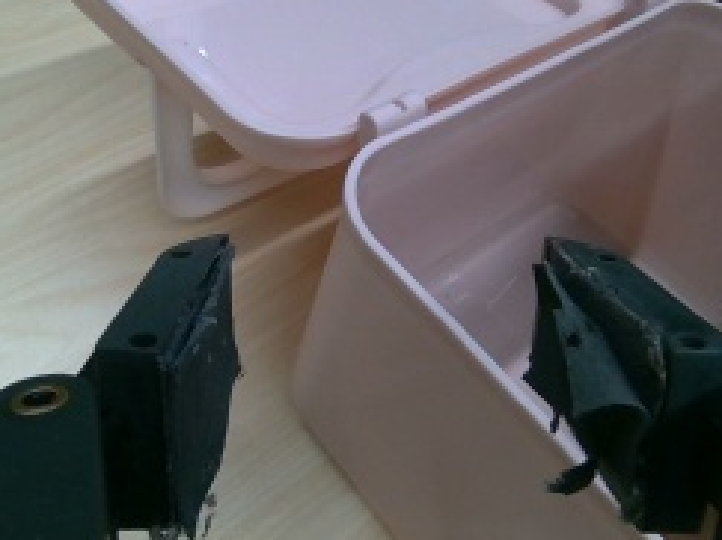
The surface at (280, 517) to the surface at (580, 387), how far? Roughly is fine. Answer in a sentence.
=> A straight line from the surface at (280, 517) to the surface at (580, 387) would be 7 inches long.
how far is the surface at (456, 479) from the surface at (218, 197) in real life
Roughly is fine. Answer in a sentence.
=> A string stretched from the surface at (218, 197) to the surface at (456, 479) would measure 7 inches.
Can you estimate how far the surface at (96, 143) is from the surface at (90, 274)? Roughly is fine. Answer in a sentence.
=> The Euclidean distance from the surface at (90, 274) to the surface at (96, 143) measures 3 inches.
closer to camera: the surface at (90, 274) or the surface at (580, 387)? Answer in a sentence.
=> The nearer to the camera, of the surface at (90, 274) and the surface at (580, 387), is the surface at (580, 387).
